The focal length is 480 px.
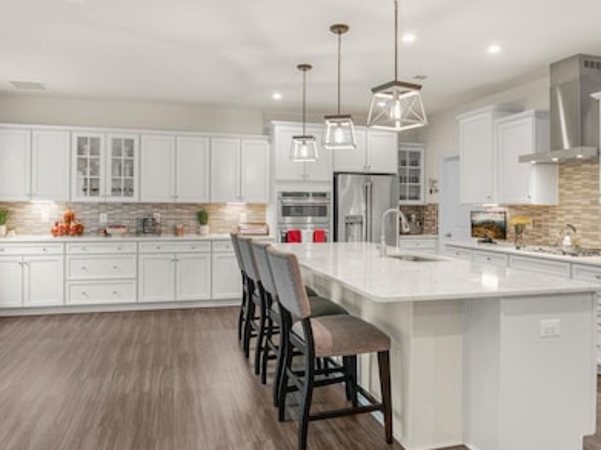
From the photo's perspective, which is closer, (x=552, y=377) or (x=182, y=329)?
(x=552, y=377)

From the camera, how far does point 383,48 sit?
14.0 ft

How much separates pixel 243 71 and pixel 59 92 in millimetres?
2594

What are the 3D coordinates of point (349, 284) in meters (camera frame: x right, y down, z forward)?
(0.25, 0.31, 2.51)

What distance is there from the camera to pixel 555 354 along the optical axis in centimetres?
250

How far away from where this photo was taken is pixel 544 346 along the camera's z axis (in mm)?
2480

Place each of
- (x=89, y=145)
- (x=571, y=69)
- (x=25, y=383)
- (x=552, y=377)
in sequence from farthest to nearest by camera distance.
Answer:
(x=89, y=145)
(x=571, y=69)
(x=25, y=383)
(x=552, y=377)

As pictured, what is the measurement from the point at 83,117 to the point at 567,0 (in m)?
5.60

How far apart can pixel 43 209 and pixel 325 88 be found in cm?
392

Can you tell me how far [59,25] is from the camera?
12.2ft

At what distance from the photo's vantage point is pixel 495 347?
7.98ft

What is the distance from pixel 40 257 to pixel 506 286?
5285 millimetres

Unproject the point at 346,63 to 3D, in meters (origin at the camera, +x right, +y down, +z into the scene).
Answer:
(0.46, -1.60, 4.72)

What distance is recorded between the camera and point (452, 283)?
2559mm

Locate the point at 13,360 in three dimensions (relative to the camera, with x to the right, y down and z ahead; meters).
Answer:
(-2.44, 1.14, 4.16)

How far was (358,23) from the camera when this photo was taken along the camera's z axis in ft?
12.0

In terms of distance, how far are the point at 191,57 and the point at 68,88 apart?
6.91 ft

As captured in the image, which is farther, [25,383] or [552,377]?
[25,383]

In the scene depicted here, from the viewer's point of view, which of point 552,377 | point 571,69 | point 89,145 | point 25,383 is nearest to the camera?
point 552,377

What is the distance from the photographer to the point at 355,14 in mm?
3490

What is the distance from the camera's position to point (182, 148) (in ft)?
20.8

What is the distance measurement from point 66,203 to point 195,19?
3788 millimetres

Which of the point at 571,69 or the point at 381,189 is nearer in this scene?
the point at 571,69
